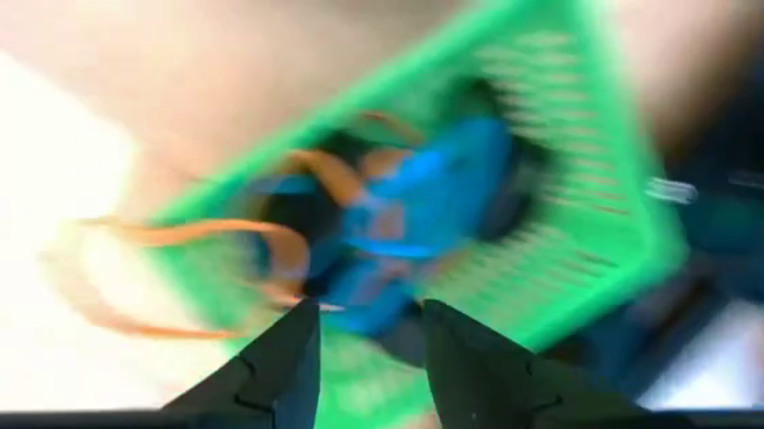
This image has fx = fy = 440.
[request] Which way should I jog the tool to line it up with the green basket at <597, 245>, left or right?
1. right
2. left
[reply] 1
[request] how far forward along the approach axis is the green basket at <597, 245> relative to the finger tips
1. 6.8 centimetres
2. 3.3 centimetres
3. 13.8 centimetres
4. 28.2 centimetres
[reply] 1
